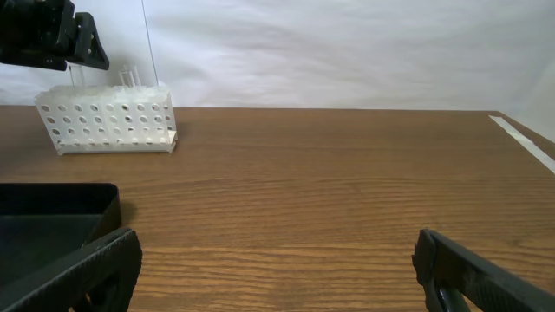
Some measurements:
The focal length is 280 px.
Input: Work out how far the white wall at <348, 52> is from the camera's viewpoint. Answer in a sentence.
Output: The white wall at <348, 52> is at a depth of 57.1 cm.
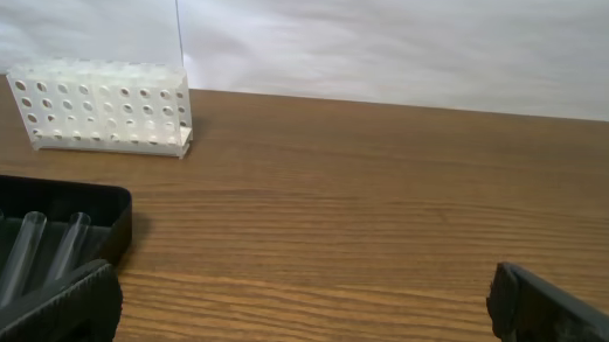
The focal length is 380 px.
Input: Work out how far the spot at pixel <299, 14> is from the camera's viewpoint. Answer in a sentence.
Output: The spot at pixel <299, 14> is at a depth of 56.1 cm.
